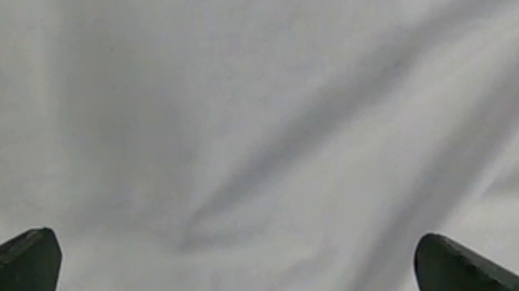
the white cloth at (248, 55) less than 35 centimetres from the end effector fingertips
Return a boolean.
True
